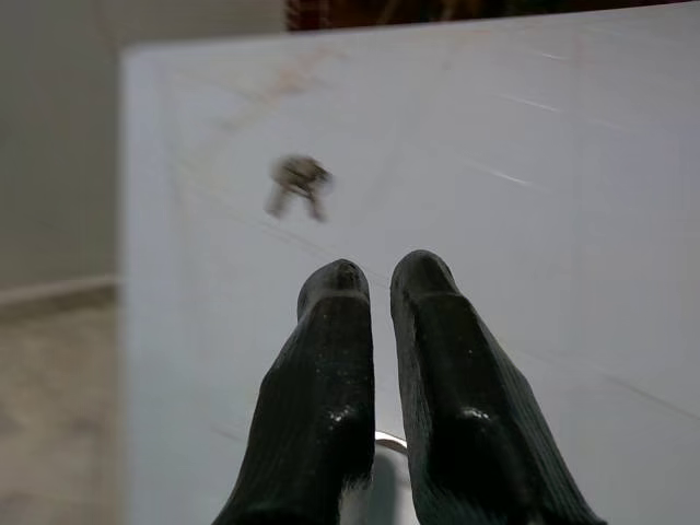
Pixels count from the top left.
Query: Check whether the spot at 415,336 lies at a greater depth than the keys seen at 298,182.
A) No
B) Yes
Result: A
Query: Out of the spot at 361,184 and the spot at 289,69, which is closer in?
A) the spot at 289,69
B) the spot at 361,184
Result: B
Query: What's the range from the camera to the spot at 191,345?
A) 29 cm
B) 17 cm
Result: B
